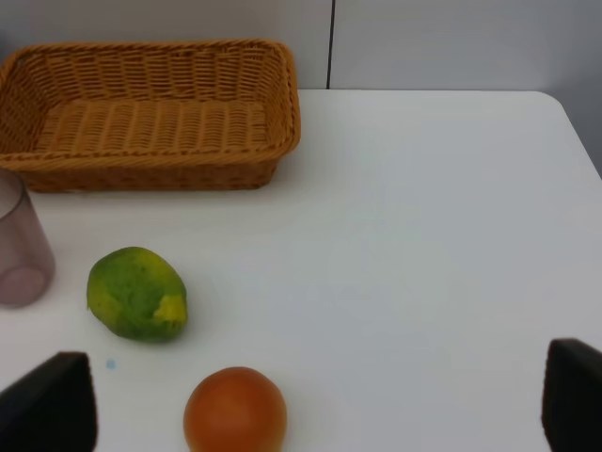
direction to move the cup @ (25, 254) to reach the green oval fruit @ (136, 294), left or right: right
The vertical direction in the picture that takes the orange @ (235, 413) to the cup @ (25, 254) is up.
Since the orange @ (235, 413) won't move, the green oval fruit @ (136, 294) must go to the right in the image to meet it.
The orange @ (235, 413) is the target; the vertical direction the green oval fruit @ (136, 294) needs to travel in the image is down.
